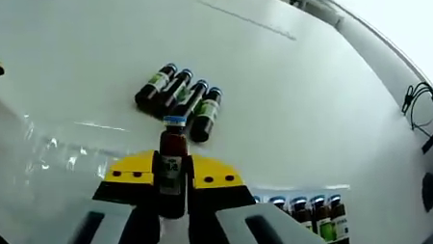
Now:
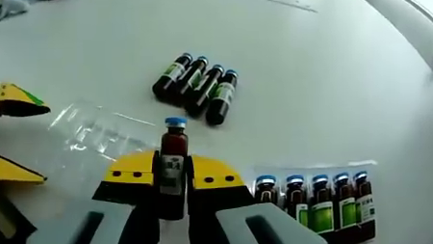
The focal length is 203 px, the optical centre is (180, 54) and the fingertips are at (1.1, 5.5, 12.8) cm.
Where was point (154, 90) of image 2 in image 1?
[136, 98]
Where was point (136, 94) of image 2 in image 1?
[114, 102]
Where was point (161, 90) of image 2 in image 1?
[144, 99]
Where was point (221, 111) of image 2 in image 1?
[206, 128]
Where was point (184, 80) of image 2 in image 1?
[169, 92]
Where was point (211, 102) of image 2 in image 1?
[196, 118]
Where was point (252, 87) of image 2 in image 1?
[235, 106]
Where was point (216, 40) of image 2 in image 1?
[199, 54]
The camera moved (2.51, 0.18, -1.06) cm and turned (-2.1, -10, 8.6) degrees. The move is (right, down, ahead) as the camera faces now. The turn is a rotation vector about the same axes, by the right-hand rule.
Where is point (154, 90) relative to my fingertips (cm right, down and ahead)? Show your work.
Same point in image 1: (136, 98)
Lens distortion: small
Without the rotation = (136, 98) rotated by (2.1, 10, -8.6) degrees = (178, 93)
Parallax in x = 178 - 154 = 24 px
Pixels from centre = 178 - 180 = -2 px
Depth = (focal length * move right - pixels from centre * move ahead) / parallax = (203 * 2.51 - (-2) * (-1.06)) / 24 = (509.53 - 2.12) / 24 = 507.41 / 24 = 21.1 cm
Right of the camera = (x - centre x) * depth / focal length = (154 - 180) * 21.1 / 203 = -2.7 cm
Down from the camera = (y - centre y) * depth / focal length = (90 - 54) * 21.1 / 203 = 3.7 cm
From the fingertips = (right, down, depth) - fingertips = (-2.7, 3.7, 21.1) - (1.1, 5.5, 12.8) = (-3.8, -1.8, 8.3) cm
If I closed now, would that point be between the fingertips? no
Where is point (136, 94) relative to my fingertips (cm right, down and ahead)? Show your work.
Same point in image 1: (114, 102)
Lens distortion: small
Without the rotation = (114, 102) rotated by (2.1, 10, -8.6) degrees = (159, 99)
Parallax in x = 159 - 136 = 23 px
Pixels from centre = 159 - 180 = -21 px
Depth = (focal length * move right - pixels from centre * move ahead) / parallax = (203 * 2.51 - (-21) * (-1.06)) / 23 = (509.53 - 22.26) / 23 = 487.27 / 23 = 21.2 cm
Right of the camera ~ -4.8 cm
Down from the camera ~ 4.3 cm
From the fingertips = (right, down, depth) - fingertips = (-4.8, 4.3, 21.2) - (1.1, 5.5, 12.8) = (-5.9, -1.2, 8.4) cm
If I closed now, would that point be between the fingertips? no
